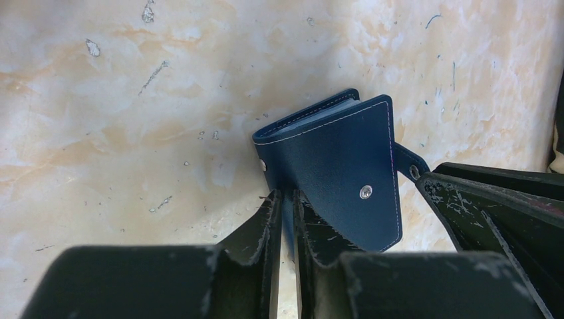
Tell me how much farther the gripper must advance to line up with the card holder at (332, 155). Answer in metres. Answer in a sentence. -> It's 0.017 m.
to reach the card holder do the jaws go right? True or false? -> True
